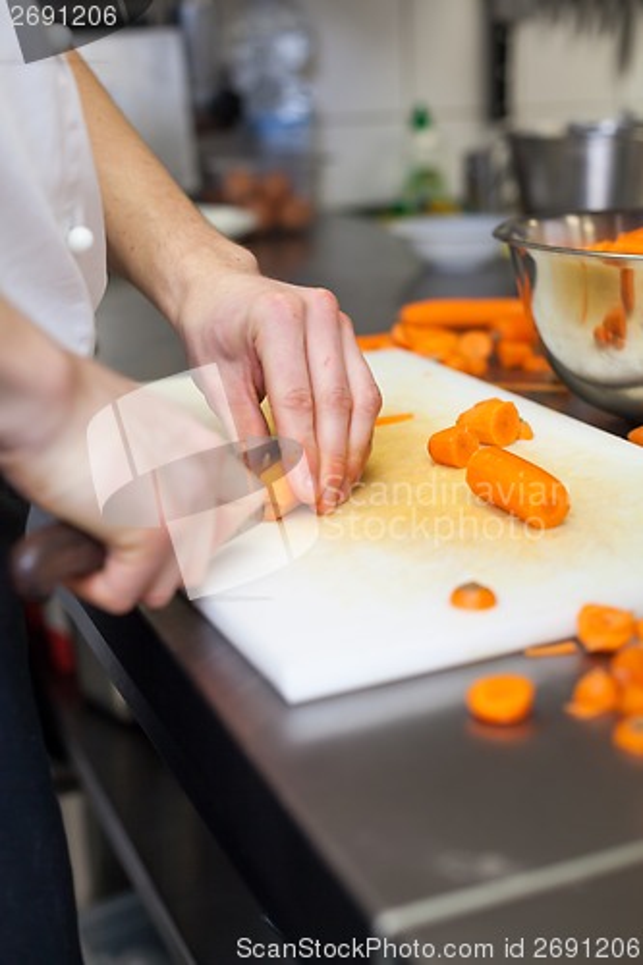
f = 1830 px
Does the carrot located at 460,311 surpass 0.01 meters in width? Answer yes or no.

yes

In this picture, how far from the camera is the carrot located at 460,311 in m? No need to be exact.

2.1

